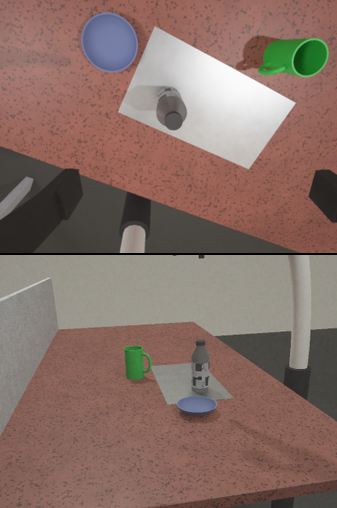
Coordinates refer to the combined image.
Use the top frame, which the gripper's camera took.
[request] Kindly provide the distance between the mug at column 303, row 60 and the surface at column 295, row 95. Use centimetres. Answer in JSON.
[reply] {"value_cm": 10.3}
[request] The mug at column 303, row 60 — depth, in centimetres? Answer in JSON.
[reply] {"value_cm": 44.1}
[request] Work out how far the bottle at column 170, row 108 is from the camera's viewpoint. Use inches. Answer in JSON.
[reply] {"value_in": 14.4}
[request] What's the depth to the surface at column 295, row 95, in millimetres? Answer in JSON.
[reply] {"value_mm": 517}
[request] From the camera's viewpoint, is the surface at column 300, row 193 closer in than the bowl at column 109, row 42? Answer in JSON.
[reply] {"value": false}
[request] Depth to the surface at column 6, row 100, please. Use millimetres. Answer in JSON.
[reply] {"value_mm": 485}
